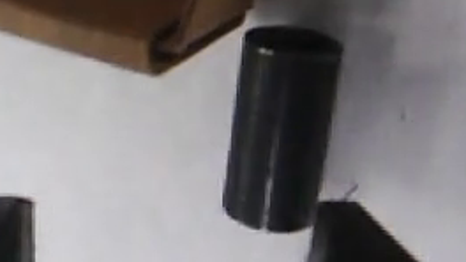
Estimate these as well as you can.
The loose sleeve has a depth from the camera of 6 inches.
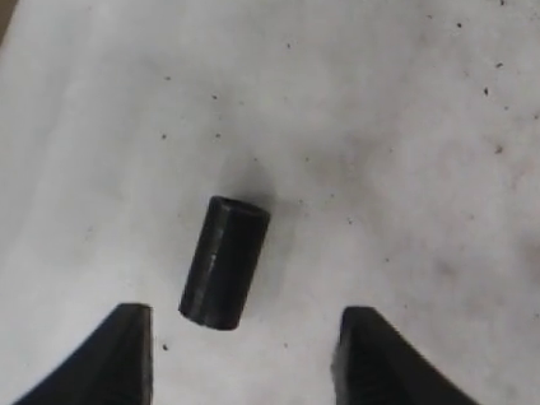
The short black metal cylinder has a depth from the camera of 7 inches.
